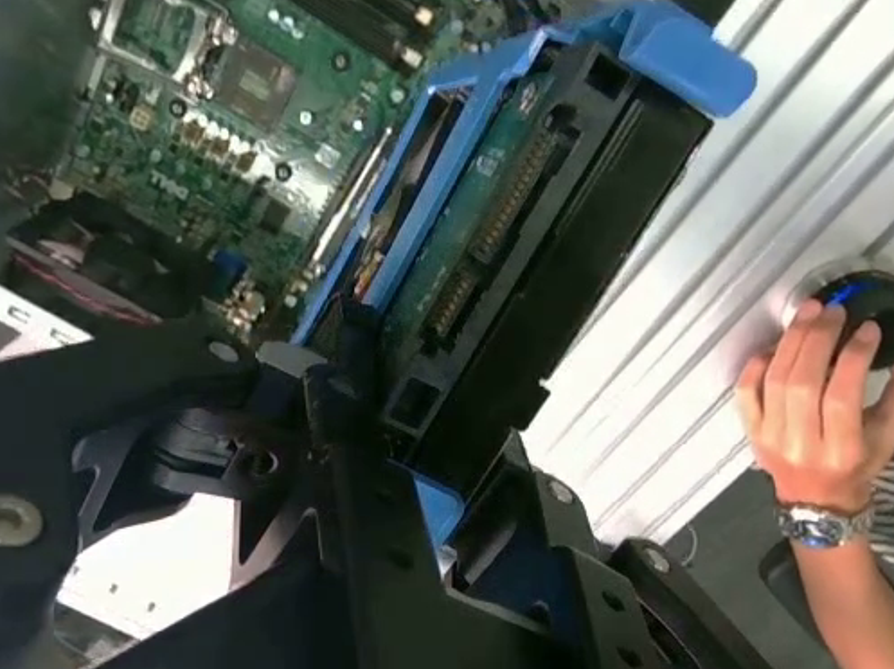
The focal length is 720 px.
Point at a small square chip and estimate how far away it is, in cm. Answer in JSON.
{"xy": [256, 81], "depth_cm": 42.7}
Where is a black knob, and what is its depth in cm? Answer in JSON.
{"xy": [876, 297], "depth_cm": 43.8}
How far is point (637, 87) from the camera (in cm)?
10.5
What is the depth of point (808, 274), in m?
0.473
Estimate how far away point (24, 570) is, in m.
0.064
